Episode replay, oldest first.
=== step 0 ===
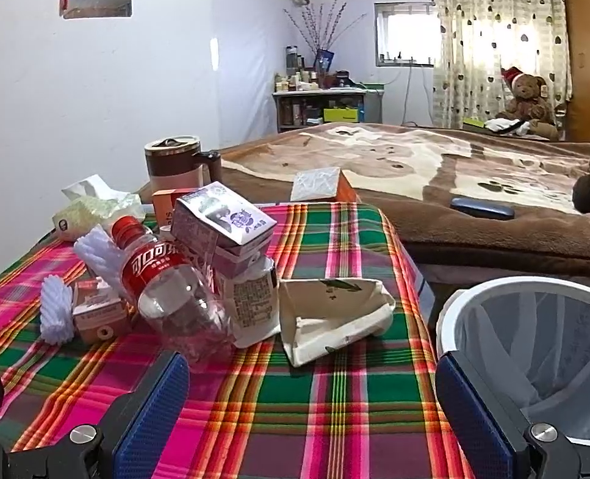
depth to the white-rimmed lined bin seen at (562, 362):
1 foot.
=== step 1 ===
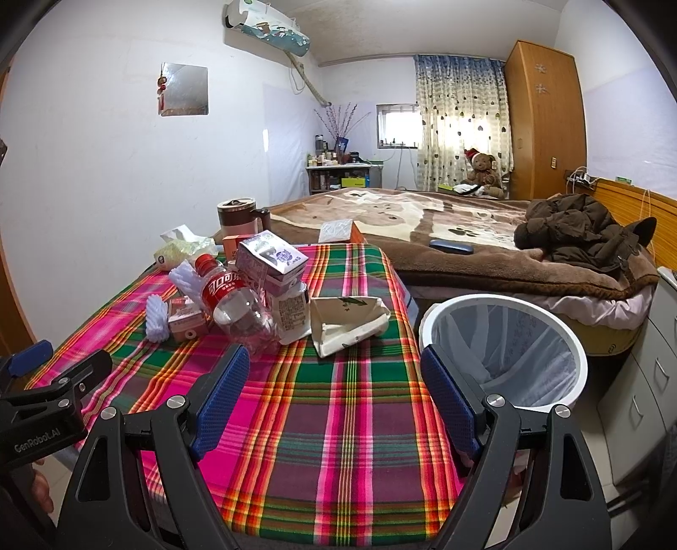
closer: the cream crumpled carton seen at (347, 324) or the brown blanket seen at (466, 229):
The cream crumpled carton.
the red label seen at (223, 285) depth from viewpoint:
1 foot.
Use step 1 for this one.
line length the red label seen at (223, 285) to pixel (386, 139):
9 feet.
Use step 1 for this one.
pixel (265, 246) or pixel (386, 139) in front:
Pixel (265, 246).
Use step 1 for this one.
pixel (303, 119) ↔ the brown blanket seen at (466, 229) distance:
7 feet.
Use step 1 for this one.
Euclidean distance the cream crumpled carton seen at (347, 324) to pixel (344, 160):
9 feet.
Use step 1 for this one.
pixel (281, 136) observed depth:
7 feet.
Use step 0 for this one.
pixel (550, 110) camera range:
7 feet.
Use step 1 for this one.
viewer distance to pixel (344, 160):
9 feet.
